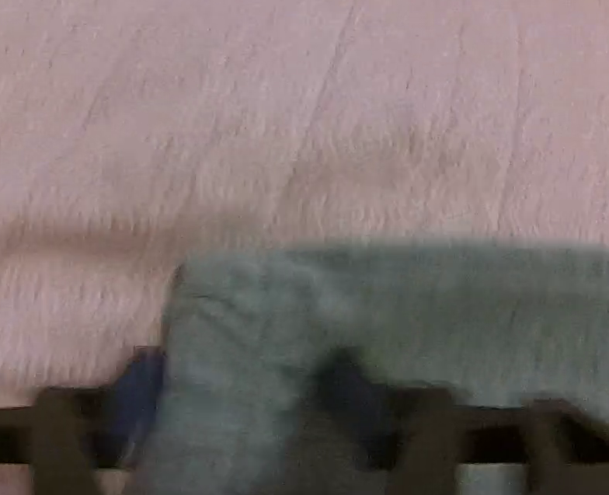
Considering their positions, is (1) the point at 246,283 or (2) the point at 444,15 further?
(2) the point at 444,15

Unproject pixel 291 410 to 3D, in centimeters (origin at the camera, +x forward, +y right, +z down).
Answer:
(14.2, -0.3, 4.1)

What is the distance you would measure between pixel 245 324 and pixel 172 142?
6.1 cm

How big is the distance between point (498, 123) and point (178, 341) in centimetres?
14.2

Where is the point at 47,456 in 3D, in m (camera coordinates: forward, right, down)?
(0.075, -0.037, 0.031)

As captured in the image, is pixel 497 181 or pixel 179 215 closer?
pixel 179 215

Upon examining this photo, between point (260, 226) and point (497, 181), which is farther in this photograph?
point (497, 181)

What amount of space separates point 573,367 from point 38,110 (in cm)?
18.5

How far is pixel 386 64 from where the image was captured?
8.03 inches

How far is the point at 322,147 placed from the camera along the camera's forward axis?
0.596 ft

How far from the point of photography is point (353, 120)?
0.621ft

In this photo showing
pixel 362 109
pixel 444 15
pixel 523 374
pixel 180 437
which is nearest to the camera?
pixel 180 437

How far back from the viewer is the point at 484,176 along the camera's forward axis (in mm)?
195

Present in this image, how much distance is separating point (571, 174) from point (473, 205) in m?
0.053

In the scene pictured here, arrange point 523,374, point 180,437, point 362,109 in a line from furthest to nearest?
point 362,109 > point 523,374 > point 180,437

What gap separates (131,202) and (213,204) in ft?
0.077

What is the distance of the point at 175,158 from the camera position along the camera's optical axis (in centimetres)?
16.8

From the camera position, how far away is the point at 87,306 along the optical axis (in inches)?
5.81

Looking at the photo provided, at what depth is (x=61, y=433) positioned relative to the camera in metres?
0.082

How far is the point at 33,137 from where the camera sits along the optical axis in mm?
162

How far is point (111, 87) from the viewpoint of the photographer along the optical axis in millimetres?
173

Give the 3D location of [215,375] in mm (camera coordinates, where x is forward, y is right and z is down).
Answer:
(140, -22, 32)

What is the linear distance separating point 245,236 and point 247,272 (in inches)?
0.58
